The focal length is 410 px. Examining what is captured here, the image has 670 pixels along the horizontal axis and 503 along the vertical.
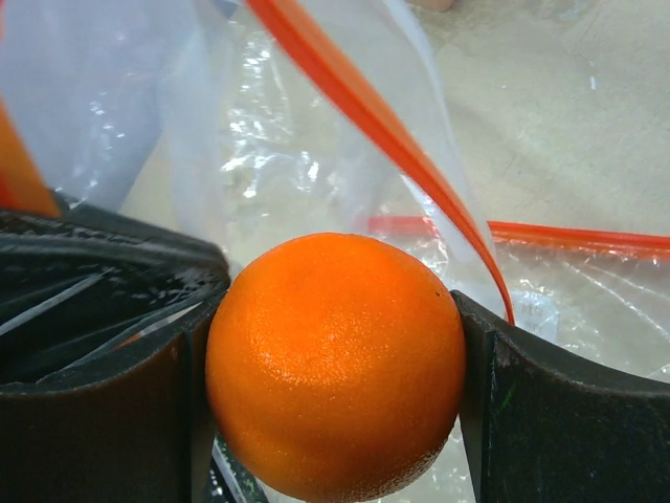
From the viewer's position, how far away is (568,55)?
0.264m

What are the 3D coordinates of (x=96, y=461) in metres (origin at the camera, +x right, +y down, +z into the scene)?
(-0.040, 0.033, 0.066)

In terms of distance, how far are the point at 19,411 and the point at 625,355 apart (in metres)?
0.255

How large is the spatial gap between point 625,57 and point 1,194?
31.2 cm

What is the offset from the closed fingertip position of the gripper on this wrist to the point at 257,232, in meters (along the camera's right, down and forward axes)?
(-0.080, -0.040, 0.244)

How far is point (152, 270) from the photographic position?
0.116m

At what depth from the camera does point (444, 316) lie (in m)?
0.106

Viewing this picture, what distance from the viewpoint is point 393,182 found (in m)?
0.319

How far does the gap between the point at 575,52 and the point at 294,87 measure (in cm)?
24.8

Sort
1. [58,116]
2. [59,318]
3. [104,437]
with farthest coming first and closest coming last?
[58,116], [59,318], [104,437]

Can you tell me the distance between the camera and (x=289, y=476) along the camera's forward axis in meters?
0.094

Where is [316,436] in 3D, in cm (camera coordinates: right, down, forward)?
(-0.6, 4.0, 9.0)

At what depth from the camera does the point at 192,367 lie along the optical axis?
10.2cm

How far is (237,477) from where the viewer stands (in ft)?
1.115

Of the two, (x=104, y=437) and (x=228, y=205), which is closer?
(x=104, y=437)

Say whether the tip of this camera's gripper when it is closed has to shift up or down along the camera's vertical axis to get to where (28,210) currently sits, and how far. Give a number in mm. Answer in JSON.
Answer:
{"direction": "up", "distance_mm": 28}

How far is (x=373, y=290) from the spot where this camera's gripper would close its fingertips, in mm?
48

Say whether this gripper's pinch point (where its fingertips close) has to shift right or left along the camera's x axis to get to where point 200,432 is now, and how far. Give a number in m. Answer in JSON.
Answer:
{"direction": "left", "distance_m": 0.036}

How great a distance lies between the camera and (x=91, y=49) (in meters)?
0.467

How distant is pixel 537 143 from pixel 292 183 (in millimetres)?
208

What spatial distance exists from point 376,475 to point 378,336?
3.2 centimetres

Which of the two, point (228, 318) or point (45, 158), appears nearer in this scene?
point (228, 318)

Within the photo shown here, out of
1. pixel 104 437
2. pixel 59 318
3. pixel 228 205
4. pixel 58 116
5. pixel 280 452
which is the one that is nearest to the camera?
pixel 104 437

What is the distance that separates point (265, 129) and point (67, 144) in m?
0.273

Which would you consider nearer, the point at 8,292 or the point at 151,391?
the point at 151,391

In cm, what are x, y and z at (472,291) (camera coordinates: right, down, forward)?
(8.5, 2.3, 26.7)

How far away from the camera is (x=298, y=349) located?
95mm
